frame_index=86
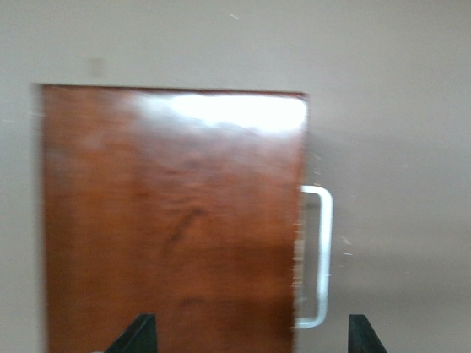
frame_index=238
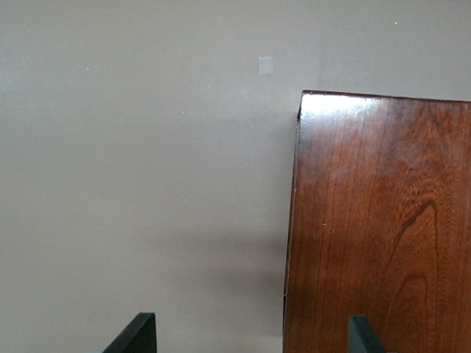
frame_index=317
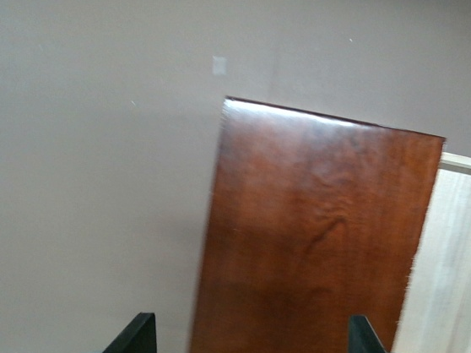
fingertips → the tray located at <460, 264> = 43.6 centimeters.
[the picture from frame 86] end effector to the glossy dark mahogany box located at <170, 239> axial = 15.6 centimeters.
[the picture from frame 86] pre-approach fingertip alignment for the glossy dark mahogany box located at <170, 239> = Left 9.0 centimeters, then up 1.0 centimeters.
